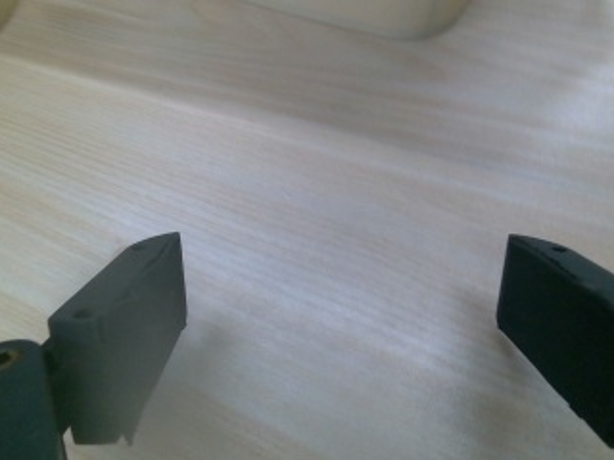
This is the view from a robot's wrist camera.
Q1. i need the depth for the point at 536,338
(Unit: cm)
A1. 8.4 cm

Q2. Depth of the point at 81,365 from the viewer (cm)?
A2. 6.3 cm

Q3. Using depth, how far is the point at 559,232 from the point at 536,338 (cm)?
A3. 6.2 cm

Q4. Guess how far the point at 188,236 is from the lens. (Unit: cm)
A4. 13.6 cm

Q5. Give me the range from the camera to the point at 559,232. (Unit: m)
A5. 0.132 m

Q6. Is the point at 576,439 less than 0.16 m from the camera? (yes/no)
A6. Yes

